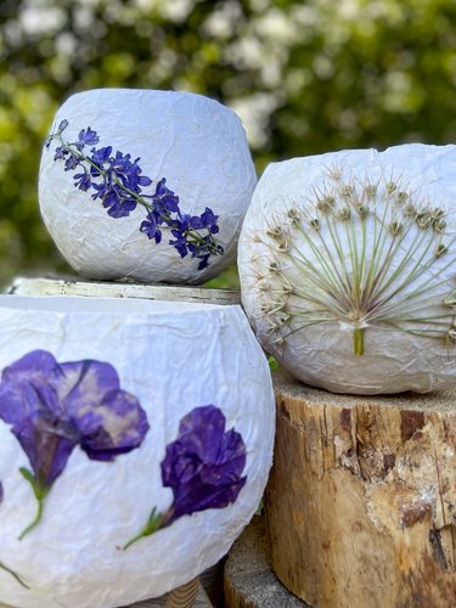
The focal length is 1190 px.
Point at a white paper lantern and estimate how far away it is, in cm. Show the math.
Position in the image: (134, 191)
Opposite edges: (41, 167), (248, 201)
Apparent size = sqrt((248 - 41)**2 + (201 - 167)**2) = 210 px
True size ~ 11.0 cm
Depth = focal length * true size / apparent size = 1190 * 11.0 / 210 = 62.3 cm
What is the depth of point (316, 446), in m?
0.567
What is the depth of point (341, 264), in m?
0.550
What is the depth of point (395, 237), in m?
0.547
